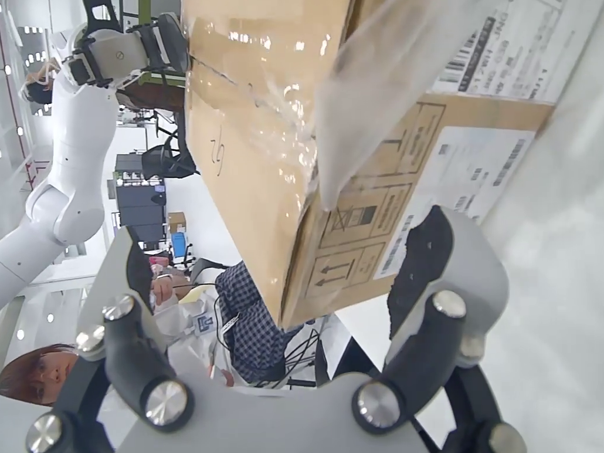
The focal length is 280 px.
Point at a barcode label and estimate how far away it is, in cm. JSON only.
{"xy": [519, 145], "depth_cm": 16.2}
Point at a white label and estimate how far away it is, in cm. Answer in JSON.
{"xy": [525, 53], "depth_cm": 12.4}
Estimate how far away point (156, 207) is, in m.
5.419
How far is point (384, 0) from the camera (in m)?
0.086
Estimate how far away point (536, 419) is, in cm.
17.9
